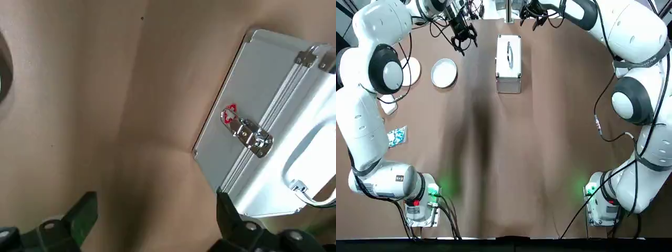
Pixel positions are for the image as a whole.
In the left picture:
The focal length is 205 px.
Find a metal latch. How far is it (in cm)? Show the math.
Position in the image: (248, 130)
Opposite edges: (239, 139), (253, 121)
Size in the image = √((253 − 239)² + (139 − 121)²) = 23 px
Physical size ≈ 3.0 cm
Distance = focal length × physical size / size in the image = 205 × 3.0 / 23 = 26.7 cm
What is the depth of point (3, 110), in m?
0.263
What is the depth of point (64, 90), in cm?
27.4
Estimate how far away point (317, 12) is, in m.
0.324
